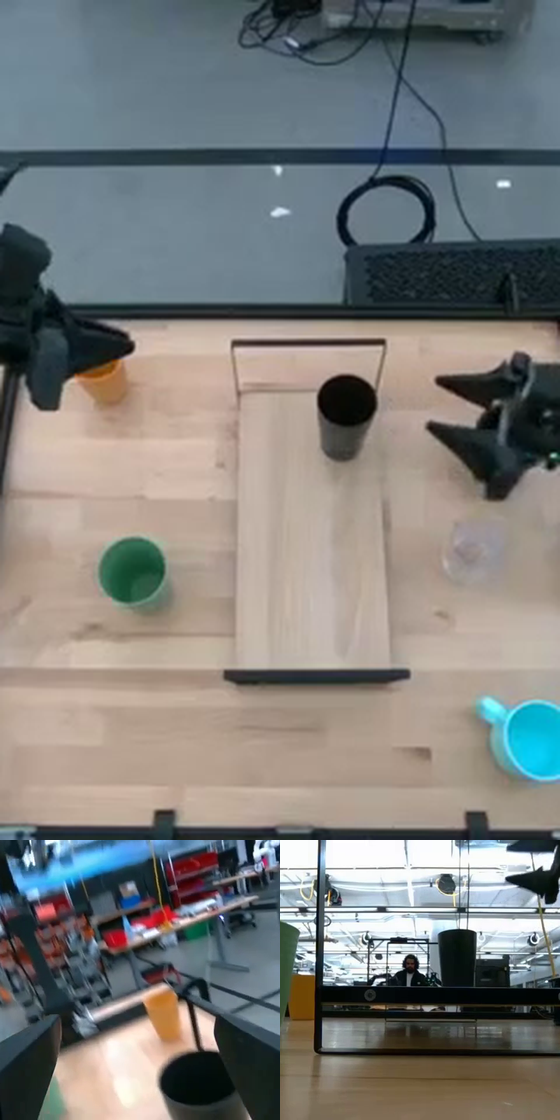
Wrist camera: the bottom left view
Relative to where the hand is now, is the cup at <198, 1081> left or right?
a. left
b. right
b
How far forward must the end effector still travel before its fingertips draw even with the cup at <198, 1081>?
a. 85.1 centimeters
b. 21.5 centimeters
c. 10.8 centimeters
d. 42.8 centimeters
c
